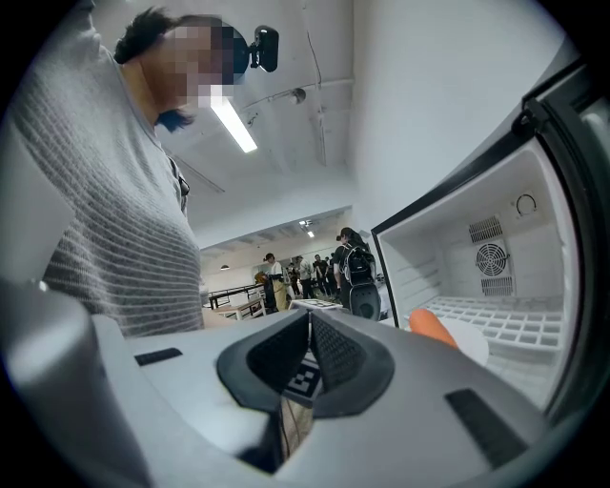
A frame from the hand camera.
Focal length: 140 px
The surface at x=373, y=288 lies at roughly 1.4 metres from the camera.
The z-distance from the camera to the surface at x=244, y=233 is 3.0 metres.
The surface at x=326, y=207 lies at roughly 2.7 metres from the camera.
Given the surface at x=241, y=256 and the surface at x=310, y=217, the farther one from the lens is the surface at x=241, y=256.
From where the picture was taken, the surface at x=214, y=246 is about 3.1 metres away.
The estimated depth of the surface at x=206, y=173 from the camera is 2.5 metres.
